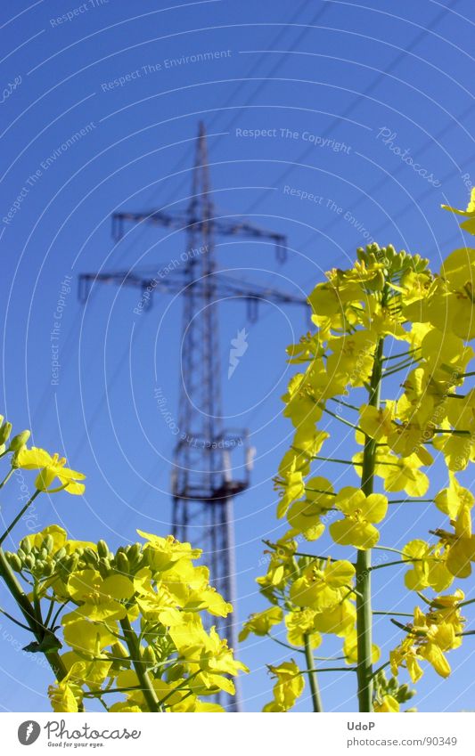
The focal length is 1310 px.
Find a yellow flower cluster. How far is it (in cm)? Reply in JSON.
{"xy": [114, 614], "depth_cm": 44.4}
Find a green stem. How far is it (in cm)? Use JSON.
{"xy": [366, 556], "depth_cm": 46.9}
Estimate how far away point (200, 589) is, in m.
0.467
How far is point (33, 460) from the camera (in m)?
0.487
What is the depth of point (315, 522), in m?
0.493
